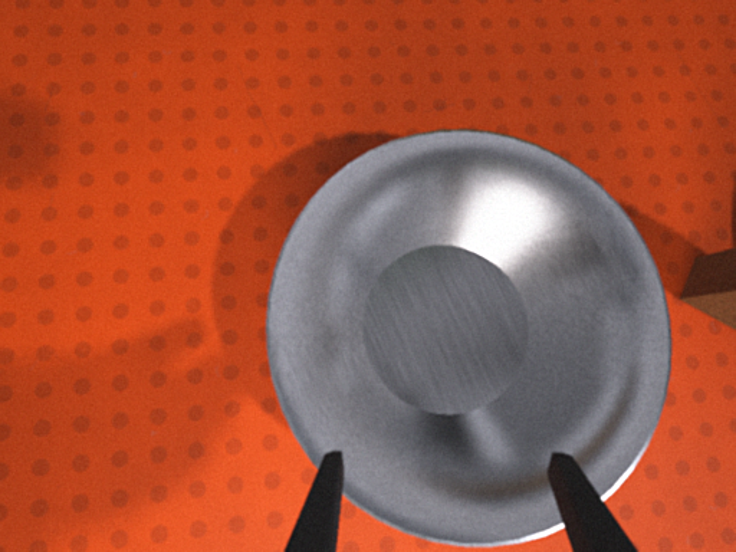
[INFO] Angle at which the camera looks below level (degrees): 79 deg
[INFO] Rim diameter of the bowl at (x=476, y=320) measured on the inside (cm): 13.9 cm
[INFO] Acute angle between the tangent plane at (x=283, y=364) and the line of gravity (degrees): 24 deg
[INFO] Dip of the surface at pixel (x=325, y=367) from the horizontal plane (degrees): 42 deg
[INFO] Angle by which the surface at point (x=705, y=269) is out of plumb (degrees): 0 deg
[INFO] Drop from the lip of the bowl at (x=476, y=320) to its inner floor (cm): 3.8 cm
